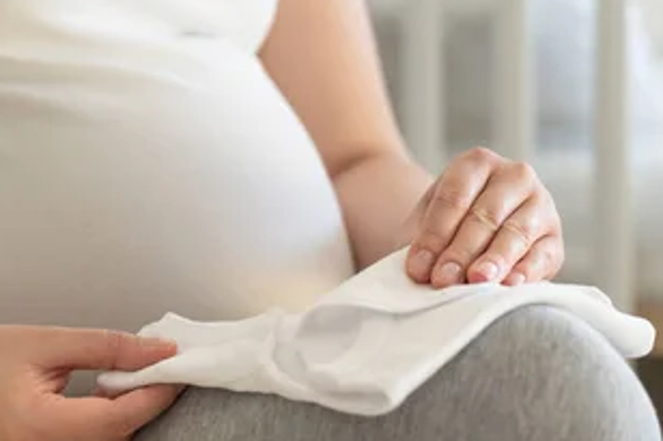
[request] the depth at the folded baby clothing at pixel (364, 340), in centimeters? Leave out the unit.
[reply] 143.9
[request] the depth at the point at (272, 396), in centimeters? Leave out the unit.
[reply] 145.1
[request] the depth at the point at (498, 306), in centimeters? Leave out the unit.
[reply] 141.3
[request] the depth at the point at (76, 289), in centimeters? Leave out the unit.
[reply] 167.4
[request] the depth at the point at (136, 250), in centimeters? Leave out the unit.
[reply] 167.2
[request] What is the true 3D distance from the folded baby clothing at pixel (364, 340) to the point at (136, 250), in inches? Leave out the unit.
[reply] 10.9
